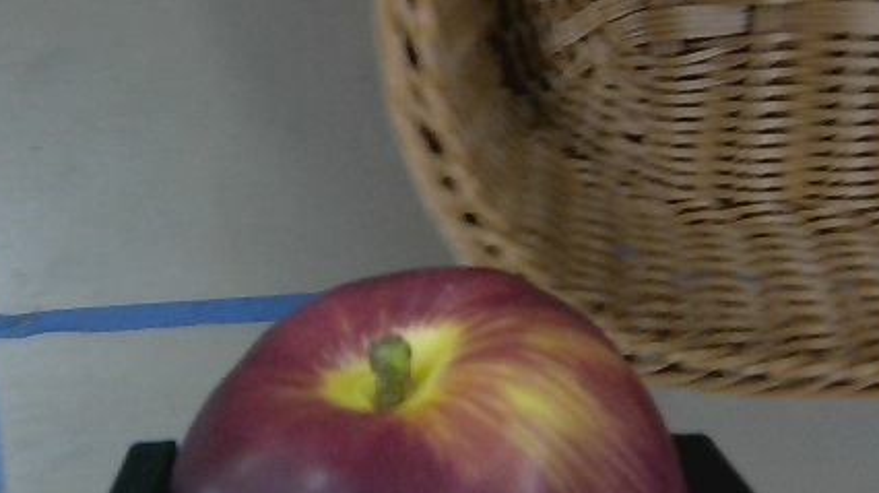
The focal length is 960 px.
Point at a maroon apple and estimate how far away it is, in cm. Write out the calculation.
Pixel: (434, 448)
Edge pixels: (182, 446), (671, 446)
Size in the image = 671 - 182 = 489 px
Actual size ~ 7.1 cm
Depth = focal length * actual size / size in the image = 960 * 7.1 / 489 = 13.9 cm
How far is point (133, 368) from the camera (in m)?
0.356
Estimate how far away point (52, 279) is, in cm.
34.9
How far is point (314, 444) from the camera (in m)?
0.134
